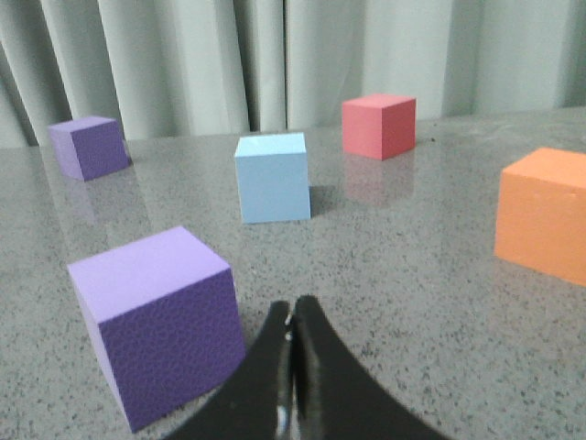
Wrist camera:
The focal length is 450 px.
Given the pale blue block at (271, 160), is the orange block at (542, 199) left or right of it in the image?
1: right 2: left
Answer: 1
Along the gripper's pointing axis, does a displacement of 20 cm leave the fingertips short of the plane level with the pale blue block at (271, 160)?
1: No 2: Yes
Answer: 2
